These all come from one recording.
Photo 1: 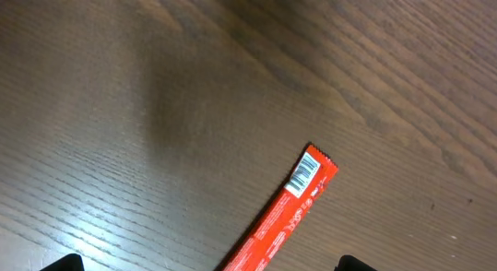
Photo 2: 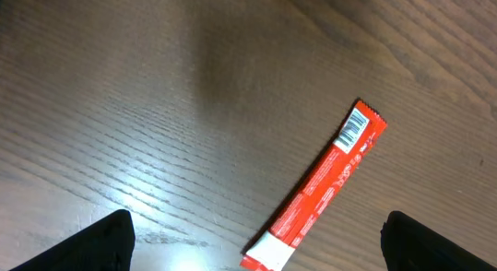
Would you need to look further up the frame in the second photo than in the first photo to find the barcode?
yes
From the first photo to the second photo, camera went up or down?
down
